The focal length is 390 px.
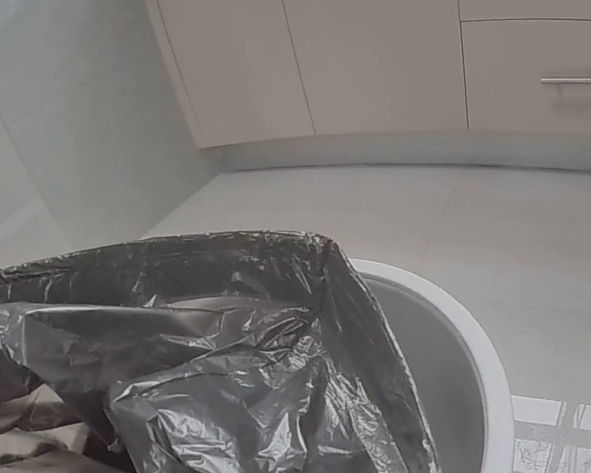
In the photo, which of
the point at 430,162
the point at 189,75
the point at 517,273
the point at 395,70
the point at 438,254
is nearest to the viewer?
the point at 517,273

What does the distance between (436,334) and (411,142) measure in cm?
79.4

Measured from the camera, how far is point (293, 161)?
1.147 meters

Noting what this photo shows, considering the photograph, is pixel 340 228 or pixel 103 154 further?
pixel 103 154

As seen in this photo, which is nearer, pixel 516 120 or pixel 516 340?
pixel 516 340

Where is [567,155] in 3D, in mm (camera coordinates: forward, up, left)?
(713, 199, -563)

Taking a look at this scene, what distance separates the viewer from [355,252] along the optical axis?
2.341 feet

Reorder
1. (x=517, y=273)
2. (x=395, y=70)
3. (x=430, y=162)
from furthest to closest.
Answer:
(x=430, y=162)
(x=395, y=70)
(x=517, y=273)

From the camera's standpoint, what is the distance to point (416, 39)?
73.2cm

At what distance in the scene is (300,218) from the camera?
0.887 metres

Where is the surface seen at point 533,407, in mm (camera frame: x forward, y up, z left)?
(345, -185, -250)

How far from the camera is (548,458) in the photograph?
0.960 feet

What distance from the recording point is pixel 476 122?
29.69 inches

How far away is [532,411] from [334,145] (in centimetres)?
83.1

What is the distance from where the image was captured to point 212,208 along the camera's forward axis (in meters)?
1.097

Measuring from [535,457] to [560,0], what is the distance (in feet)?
2.372

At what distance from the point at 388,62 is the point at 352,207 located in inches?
12.31

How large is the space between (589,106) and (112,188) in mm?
1084

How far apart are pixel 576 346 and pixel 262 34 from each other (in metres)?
0.905

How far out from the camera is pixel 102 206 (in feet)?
3.274

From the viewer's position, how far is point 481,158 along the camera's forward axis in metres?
0.841

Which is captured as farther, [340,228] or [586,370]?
[340,228]

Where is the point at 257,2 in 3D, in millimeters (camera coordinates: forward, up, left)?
(874, 521, 113)
